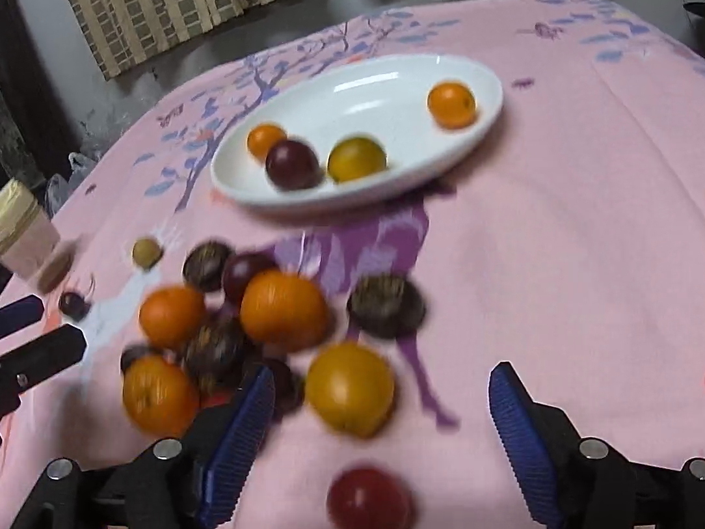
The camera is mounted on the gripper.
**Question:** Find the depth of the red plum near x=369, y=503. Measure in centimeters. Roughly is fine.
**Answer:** It's 12 centimeters away.

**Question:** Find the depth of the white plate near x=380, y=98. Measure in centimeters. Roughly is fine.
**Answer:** It's 38 centimeters away.

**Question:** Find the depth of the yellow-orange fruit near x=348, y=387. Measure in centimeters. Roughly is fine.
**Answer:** It's 15 centimeters away.

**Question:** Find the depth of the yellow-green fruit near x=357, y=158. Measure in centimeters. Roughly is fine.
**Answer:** It's 25 centimeters away.

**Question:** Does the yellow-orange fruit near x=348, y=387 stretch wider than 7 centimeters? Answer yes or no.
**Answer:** No

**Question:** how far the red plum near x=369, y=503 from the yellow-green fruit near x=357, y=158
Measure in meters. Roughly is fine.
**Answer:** Just about 0.20 meters.

